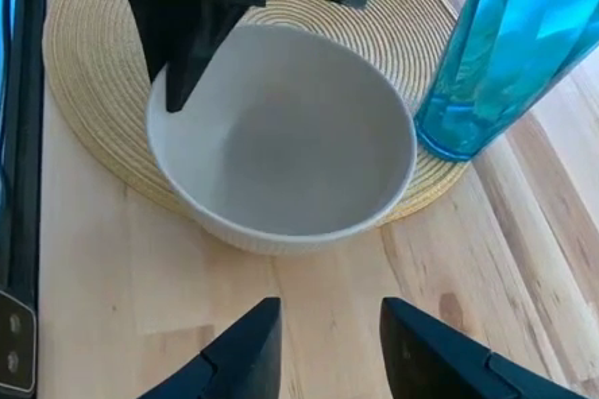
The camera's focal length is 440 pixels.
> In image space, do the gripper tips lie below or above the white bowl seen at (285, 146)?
Below
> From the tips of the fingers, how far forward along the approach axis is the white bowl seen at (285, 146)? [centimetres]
About 20.8 cm
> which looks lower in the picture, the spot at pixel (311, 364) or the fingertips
The spot at pixel (311, 364)
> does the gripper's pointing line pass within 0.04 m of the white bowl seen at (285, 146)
Yes
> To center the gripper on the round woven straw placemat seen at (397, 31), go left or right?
Right
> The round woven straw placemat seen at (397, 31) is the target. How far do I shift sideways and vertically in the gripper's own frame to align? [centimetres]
8.3 cm to the right, 9.4 cm up
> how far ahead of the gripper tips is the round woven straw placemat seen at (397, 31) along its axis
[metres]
About 0.348 m
